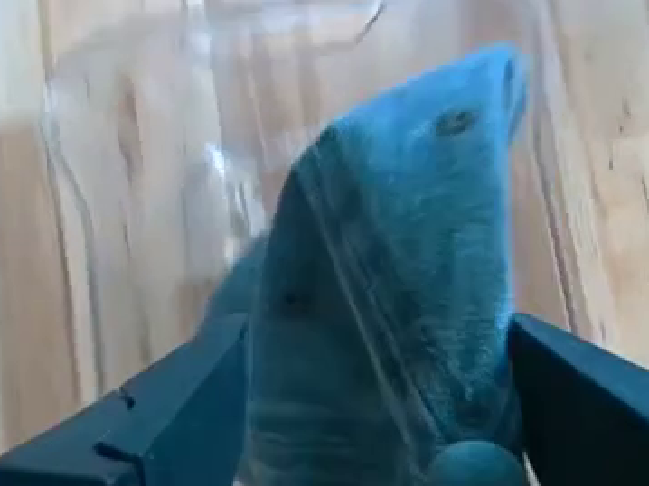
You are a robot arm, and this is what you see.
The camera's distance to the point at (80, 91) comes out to 12.5in.
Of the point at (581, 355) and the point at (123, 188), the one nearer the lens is the point at (581, 355).
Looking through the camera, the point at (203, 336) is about 3.6in away.
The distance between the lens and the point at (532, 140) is 11.3in.
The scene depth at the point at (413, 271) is 4.3in.
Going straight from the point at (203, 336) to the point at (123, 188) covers 9.3in.
